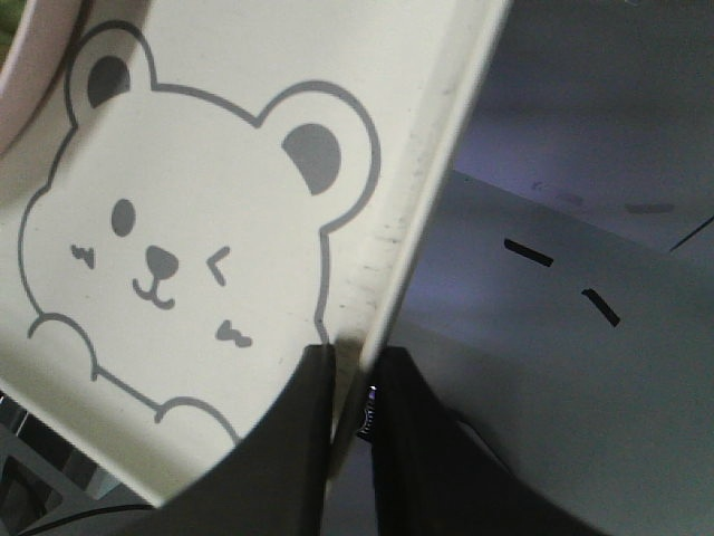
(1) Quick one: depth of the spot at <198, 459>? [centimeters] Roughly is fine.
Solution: Looks like 14 cm.
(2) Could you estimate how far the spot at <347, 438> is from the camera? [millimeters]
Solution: I'd estimate 106 mm.
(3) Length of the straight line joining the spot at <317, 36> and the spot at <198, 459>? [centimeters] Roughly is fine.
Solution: approx 11 cm
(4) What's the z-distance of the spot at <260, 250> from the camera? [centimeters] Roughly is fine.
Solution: Roughly 13 cm from the viewpoint.
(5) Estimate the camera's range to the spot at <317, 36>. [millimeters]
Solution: It's 125 mm away.
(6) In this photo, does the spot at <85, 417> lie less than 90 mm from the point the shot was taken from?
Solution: nope
